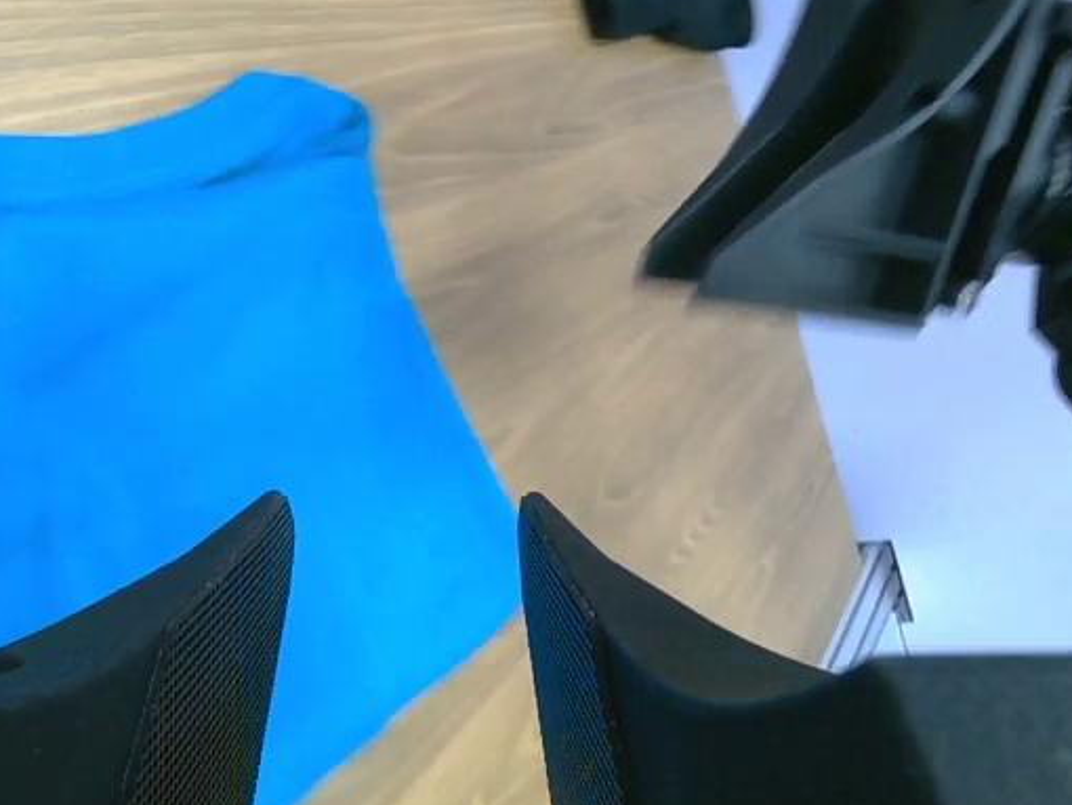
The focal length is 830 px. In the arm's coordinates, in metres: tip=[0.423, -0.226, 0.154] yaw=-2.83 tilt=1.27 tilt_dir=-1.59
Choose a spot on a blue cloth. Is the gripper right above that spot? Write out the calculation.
Blue cloth: pixel (43, 354)
Going straight down, the gripper lands at: (75, 539)
Offset right in the image: about -0.015 m
Offset up in the image: about 0.054 m
Image right, in the arm's axes = (cos(yaw), sin(yaw)) = (cos(-2.83), sin(-2.83)) = (-0.952, -0.307)
Image up, in the arm's axes = (-sin(yaw), cos(yaw)) = (0.307, -0.952)
Move = offset right * image right + offset up * image up = -0.015 * (-0.952, -0.307) + 0.054 * (0.307, -0.952) = (0.031, -0.047) m
Goal = tip + move = (0.423, -0.226) + (0.031, -0.047) = (0.454, -0.273) m
Length of the move = sqrt(0.031^2 + (-0.047)^2) = 0.056 m
Lined up (within 0.02 m)? 0.056 >= 0.02, so no
